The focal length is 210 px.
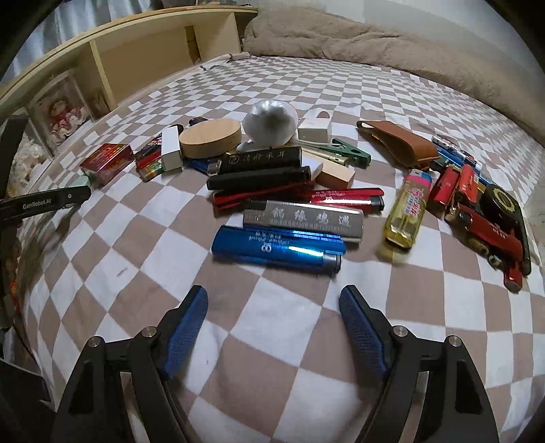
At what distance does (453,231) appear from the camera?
12.4 cm

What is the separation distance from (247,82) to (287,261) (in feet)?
1.566

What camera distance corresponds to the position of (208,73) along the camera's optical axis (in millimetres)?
524

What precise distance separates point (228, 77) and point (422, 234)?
23.31 inches

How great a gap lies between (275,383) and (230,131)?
0.664ft

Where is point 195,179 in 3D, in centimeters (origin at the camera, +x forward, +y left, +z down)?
(17.6, 7.2, -5.0)

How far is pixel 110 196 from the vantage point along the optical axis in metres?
0.169

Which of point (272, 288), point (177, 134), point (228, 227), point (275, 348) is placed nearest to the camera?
point (275, 348)

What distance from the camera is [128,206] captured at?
6.19 inches

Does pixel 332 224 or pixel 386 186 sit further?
pixel 386 186

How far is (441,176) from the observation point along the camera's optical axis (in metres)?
0.155

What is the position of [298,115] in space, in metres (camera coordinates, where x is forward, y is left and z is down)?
(0.263, -0.034, -0.170)

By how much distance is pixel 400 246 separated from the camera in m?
0.120

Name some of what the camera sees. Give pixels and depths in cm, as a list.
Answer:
- blue lighter (276, 246): 11.8 cm
- round wooden box (209, 137): 17.8 cm
- brown leather pouch (398, 145): 16.1 cm
- yellow lighter (407, 211): 11.3 cm
- silver lighter (302, 222): 12.9 cm

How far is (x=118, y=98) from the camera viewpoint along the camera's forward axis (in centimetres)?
50.9

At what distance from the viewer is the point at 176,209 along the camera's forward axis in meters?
0.153

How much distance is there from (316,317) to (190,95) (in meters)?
0.494

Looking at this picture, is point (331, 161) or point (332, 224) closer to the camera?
point (332, 224)
